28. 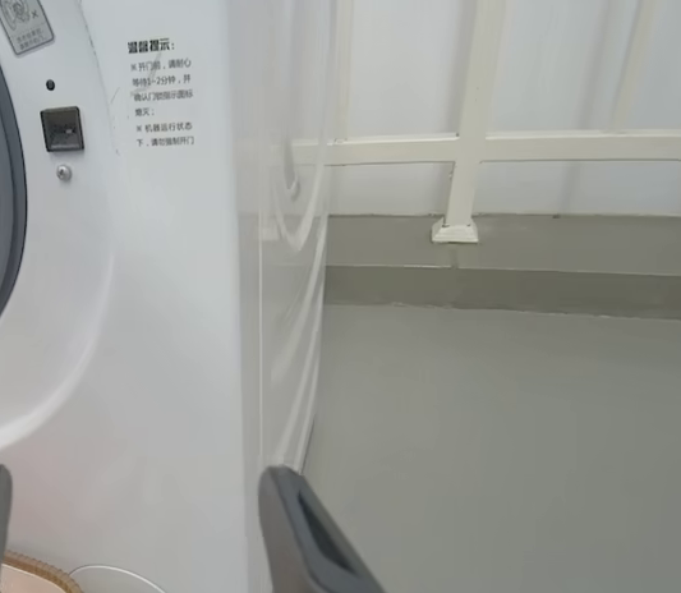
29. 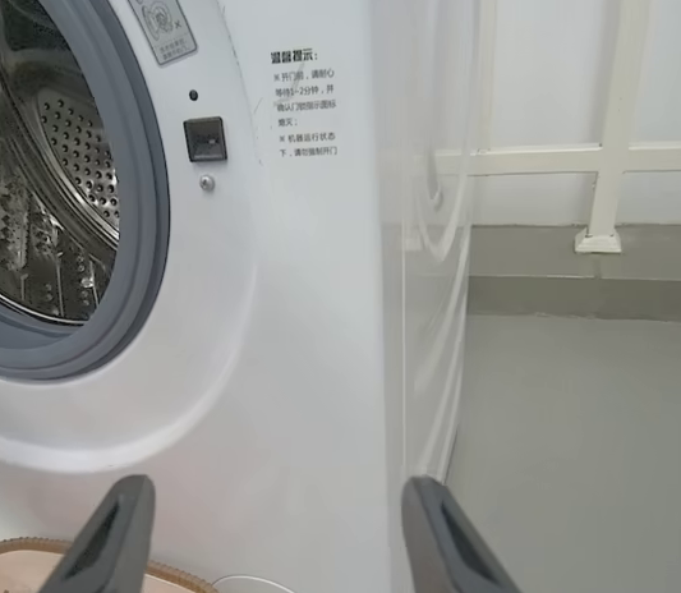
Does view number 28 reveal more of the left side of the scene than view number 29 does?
no

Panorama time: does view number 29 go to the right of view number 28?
no

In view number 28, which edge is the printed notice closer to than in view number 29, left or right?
left

